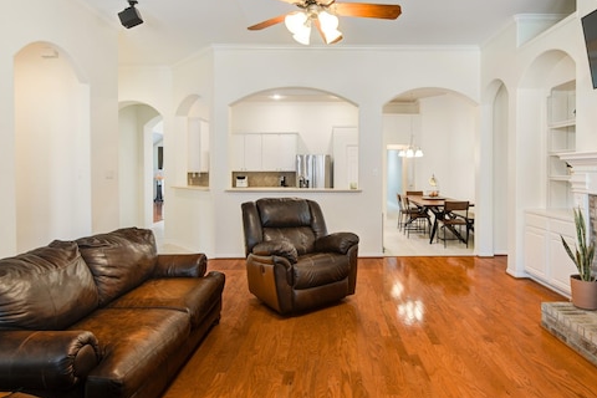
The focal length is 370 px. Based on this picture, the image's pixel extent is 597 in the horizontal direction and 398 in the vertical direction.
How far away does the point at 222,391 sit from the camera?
242 centimetres

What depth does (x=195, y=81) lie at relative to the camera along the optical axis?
6049mm

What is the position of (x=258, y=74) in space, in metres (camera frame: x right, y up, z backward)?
(-0.59, 1.90, -5.52)

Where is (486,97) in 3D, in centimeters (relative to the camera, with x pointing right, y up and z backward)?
(285, 153, -518)

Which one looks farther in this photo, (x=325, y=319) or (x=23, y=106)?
(x=23, y=106)

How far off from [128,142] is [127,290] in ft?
20.0

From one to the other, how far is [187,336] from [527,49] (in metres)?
4.53

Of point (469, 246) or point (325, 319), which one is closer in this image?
point (325, 319)

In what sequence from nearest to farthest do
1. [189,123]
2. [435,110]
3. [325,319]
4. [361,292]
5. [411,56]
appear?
[325,319] < [361,292] < [411,56] < [189,123] < [435,110]

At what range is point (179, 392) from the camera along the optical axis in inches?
95.5

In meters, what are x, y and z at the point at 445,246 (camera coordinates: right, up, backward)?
(2.60, -0.83, -6.27)

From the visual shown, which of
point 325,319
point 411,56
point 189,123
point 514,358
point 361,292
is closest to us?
point 514,358

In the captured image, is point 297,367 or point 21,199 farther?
point 21,199

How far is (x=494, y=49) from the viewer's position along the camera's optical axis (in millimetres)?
4735

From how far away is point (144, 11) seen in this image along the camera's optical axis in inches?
173

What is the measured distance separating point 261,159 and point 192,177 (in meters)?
1.79

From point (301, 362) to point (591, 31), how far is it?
354 cm

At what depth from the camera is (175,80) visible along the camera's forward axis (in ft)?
21.2

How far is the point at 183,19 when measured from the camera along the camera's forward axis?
4552mm

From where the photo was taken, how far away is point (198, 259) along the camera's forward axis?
3356 mm

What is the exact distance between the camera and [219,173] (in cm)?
566

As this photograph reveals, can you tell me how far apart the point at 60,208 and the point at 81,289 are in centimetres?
247

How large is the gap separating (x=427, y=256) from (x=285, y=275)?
308 cm
